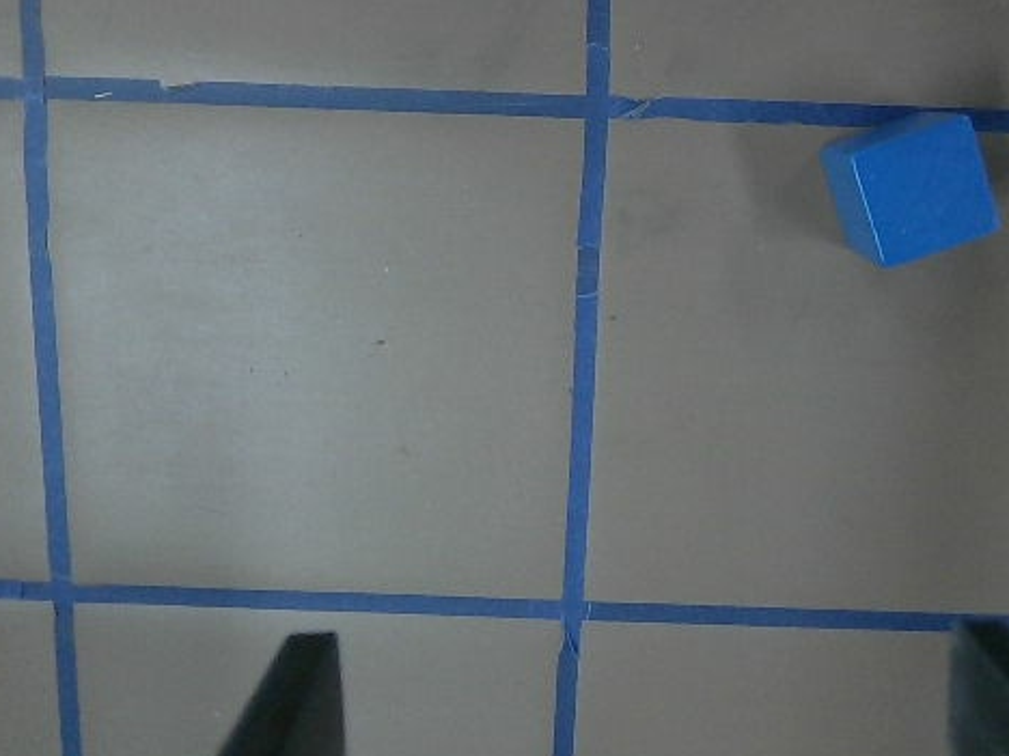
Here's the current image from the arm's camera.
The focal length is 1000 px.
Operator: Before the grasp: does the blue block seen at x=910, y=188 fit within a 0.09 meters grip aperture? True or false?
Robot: True.
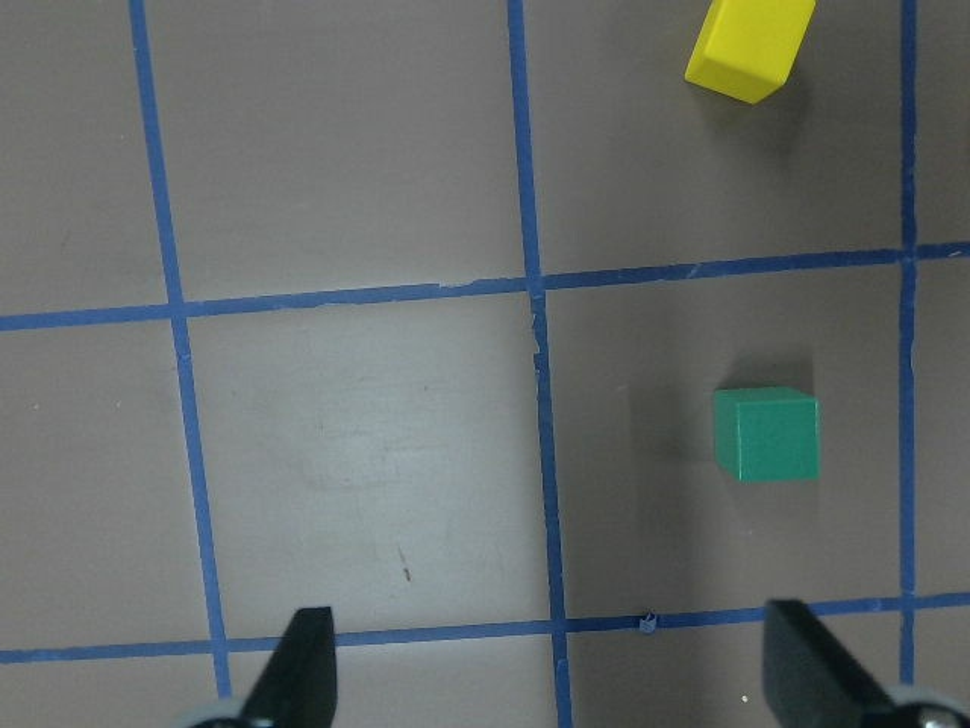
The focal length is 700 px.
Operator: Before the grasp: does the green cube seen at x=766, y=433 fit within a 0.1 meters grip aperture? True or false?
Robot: True.
